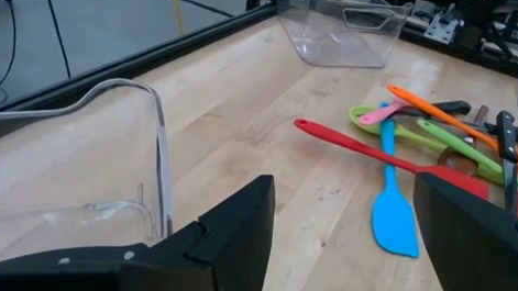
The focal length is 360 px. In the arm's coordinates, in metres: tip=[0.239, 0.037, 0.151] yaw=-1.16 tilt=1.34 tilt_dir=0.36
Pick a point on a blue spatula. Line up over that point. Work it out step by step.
Blue spatula: pixel (392, 211)
Where the gripper would land: below the image
Offset right in the image: about 0.097 m
Offset up in the image: about 0.144 m
Image right, in the arm's axes = (cos(yaw), sin(yaw)) = (cos(-1.16), sin(-1.16)) = (0.399, -0.917)
Image up, in the arm's axes = (-sin(yaw), cos(yaw)) = (0.917, 0.399)
Move = offset right * image right + offset up * image up = 0.097 * (0.399, -0.917) + 0.144 * (0.917, 0.399) = (0.171, -0.031) m
New position = tip + move = (0.239, 0.037) + (0.171, -0.031) = (0.410, 0.006) m
Length of the move = sqrt(0.171^2 + (-0.031)^2) = 0.174 m
Lined up before the move (within 0.02 m)? 0.174 >= 0.02, so no
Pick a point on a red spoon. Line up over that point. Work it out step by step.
Red spoon: pixel (377, 154)
Where the gripper would land: below the image
Offset right in the image: about 0.089 m
Offset up in the image: about 0.208 m
Image right, in the arm's axes = (cos(yaw), sin(yaw)) = (cos(-1.16), sin(-1.16)) = (0.399, -0.917)
Image up, in the arm's axes = (-sin(yaw), cos(yaw)) = (0.917, 0.399)
Move = offset right * image right + offset up * image up = 0.089 * (0.399, -0.917) + 0.208 * (0.917, 0.399) = (0.226, 0.001) m
New position = tip + move = (0.239, 0.037) + (0.226, 0.001) = (0.465, 0.038) m
Length of the move = sqrt(0.226^2 + 0.001^2) = 0.226 m
Lined up before the move (within 0.02 m)? 0.226 >= 0.02, so no
